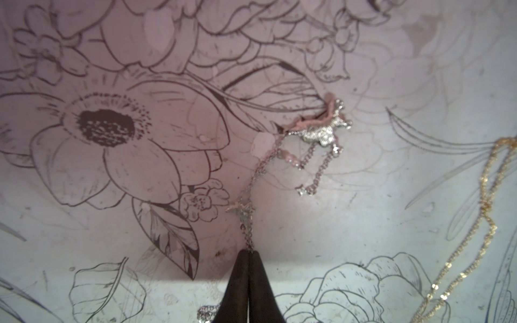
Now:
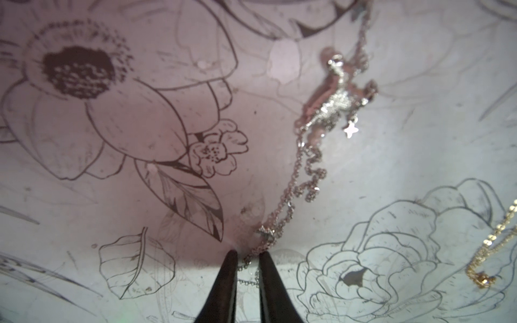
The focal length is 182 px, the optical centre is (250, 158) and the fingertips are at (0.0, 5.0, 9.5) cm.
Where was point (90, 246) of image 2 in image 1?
[68, 268]
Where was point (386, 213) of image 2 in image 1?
[337, 272]
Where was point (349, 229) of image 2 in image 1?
[306, 283]
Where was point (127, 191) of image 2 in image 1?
[118, 223]
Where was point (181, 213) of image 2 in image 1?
[162, 249]
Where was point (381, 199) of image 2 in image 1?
[333, 260]
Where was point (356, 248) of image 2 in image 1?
[312, 301]
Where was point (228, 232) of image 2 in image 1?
[201, 272]
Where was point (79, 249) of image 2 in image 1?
[56, 270]
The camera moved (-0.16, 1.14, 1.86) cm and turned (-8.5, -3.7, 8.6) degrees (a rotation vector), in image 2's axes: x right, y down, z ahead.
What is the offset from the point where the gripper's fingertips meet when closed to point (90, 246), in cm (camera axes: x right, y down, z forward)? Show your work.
Match in image 1: (68, 268)
Lens distortion: small, but non-square pixels can throw off triangulation
Estimated depth ≈ 9.1 cm
Right of the camera ≈ -8.0 cm
Down from the camera ≈ 4.1 cm
From the fingertips = (right, down, depth) - fingertips = (-8.0, 4.1, 9.1) - (0.0, 5.0, 9.5) = (-8.0, -0.9, -0.4) cm
Is that point where the fingertips would close? no
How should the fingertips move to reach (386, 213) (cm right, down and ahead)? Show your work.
Match in image 1: (337, 272)
Lens distortion: small
Corrected for the turn = (337, 272) rotated by (8.5, 3.7, -8.6) degrees = (359, 227)
Parallax in x = 359 - 386 = -27 px
Pixels from centre = 359 - 250 = 109 px
Depth = (focal length * move right - pixels from centre * move ahead) / parallax = (182 * (-0.16) - 109 * 1.86) / (-27) = (-29.12 - 202.74) / (-27) = -231.86 / (-27) = 8.6 cm
Right of the camera ≈ 6.5 cm
Down from the camera ≈ 2.4 cm
From the fingertips = (right, down, depth) - fingertips = (6.5, 2.4, 8.6) - (0.0, 5.0, 9.5) = (6.5, -2.6, -0.9) cm
Is that point where the fingertips would close? no
